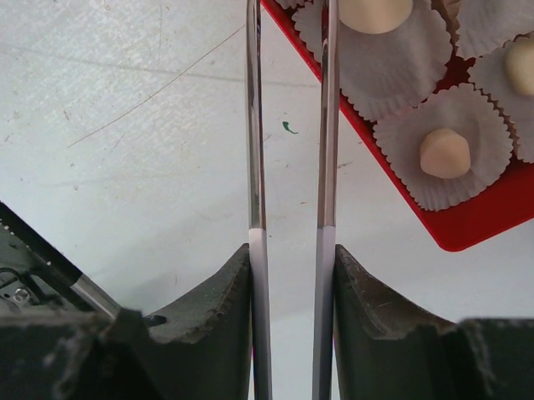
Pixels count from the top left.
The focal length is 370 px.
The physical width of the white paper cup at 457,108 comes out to 70 millimetres.
